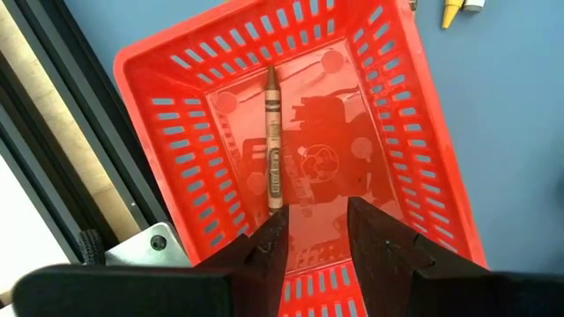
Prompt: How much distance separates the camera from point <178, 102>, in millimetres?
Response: 138

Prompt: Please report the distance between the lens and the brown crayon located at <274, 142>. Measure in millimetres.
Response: 157

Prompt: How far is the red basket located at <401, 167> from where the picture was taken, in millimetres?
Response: 142

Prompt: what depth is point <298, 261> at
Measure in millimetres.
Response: 175

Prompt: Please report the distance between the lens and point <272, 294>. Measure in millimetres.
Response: 72

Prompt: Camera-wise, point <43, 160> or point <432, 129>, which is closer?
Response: point <432, 129>

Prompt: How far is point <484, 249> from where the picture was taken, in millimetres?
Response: 165

